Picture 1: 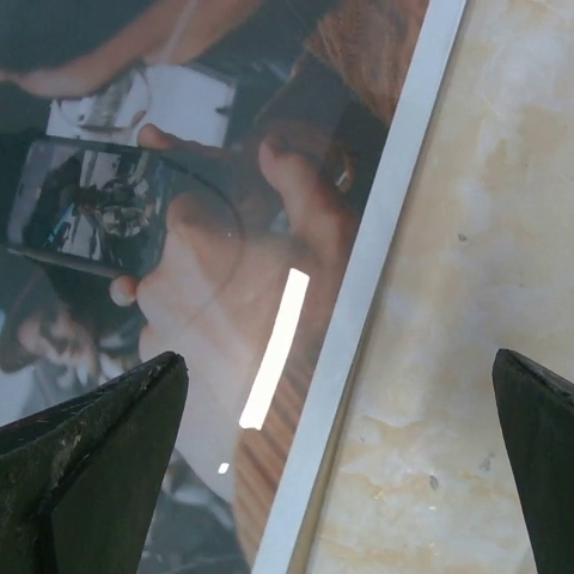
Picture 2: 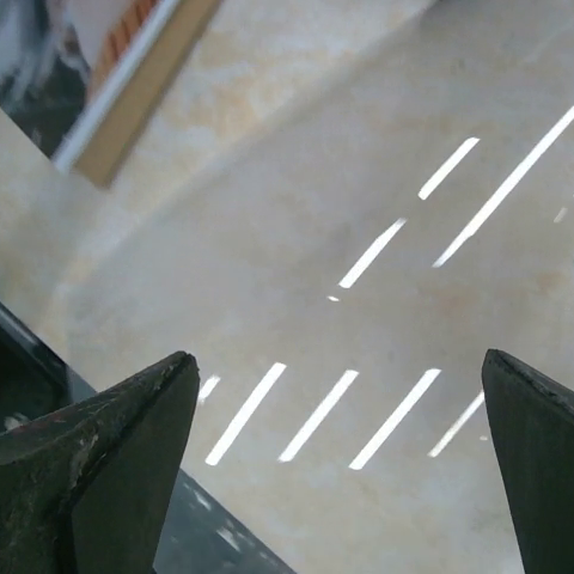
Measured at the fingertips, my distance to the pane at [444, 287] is 0.138 m.
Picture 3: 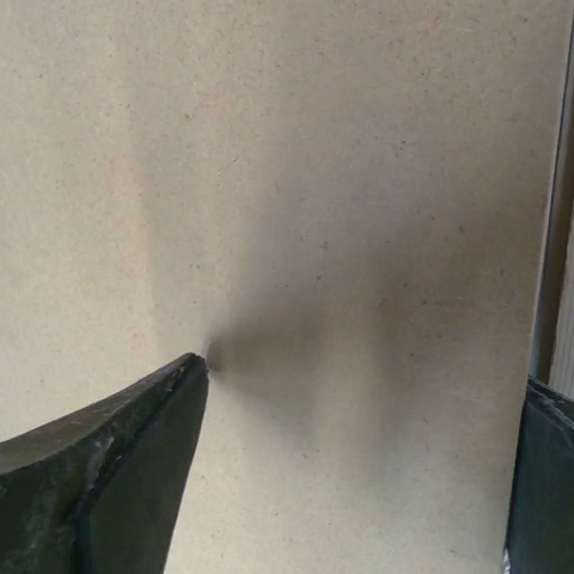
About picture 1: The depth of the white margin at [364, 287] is 0.238 m.
